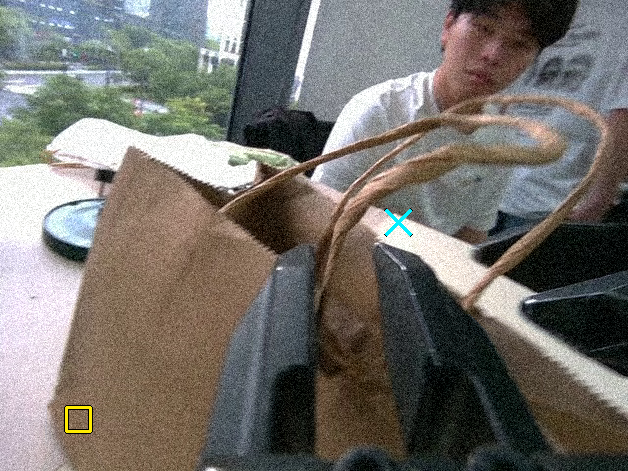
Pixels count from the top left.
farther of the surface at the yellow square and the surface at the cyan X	The surface at the cyan X.
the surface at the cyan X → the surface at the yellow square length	65.8 cm.
